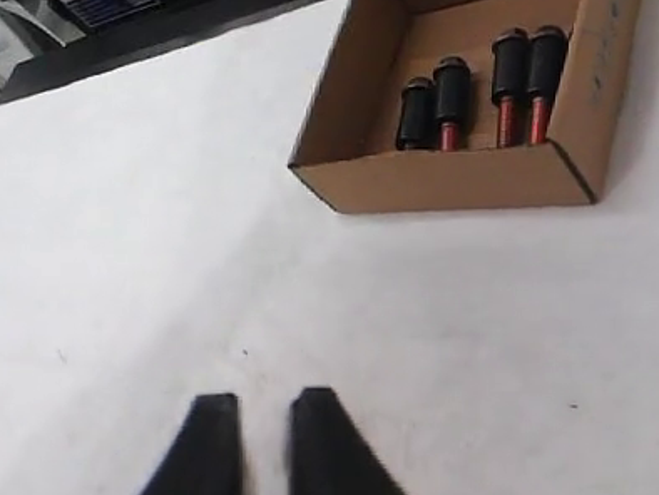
From where the camera stands, is the point at <522, 347> or the point at <64, 176> closer?
A. the point at <522, 347>
B. the point at <64, 176>
A
Calculate the distance from the point at <395, 183> to the point at <102, 147>.
A. 138 centimeters
B. 34 centimeters
C. 17 centimeters
D. 69 centimeters
B
What's the depth to the point at <149, 320>?
A. 52 centimeters
B. 88 centimeters
C. 30 centimeters
A
I'd like the distance from the camera to the point at <395, 183>.
A. 25 centimeters
B. 42 centimeters
C. 16 centimeters
D. 68 centimeters
B
